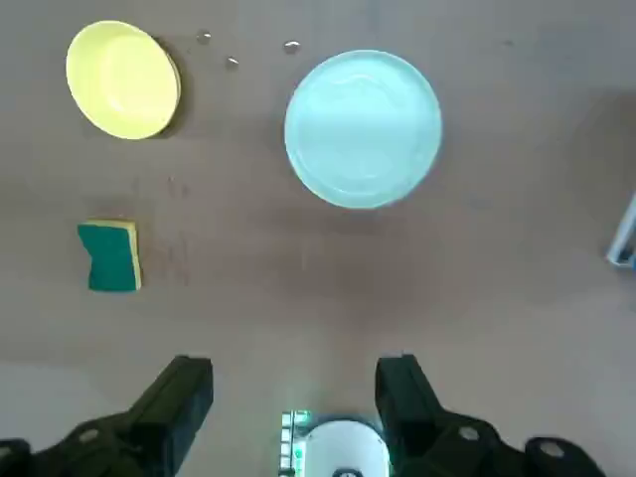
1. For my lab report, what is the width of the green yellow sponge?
I'd put it at 6.3 cm.
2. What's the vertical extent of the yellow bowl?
It's 4.3 cm tall.
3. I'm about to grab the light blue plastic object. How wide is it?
About 18.5 cm.
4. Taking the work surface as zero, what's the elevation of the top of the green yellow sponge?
It reaches 2.8 cm.
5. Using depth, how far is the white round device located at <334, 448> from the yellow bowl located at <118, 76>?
Around 66.8 cm.
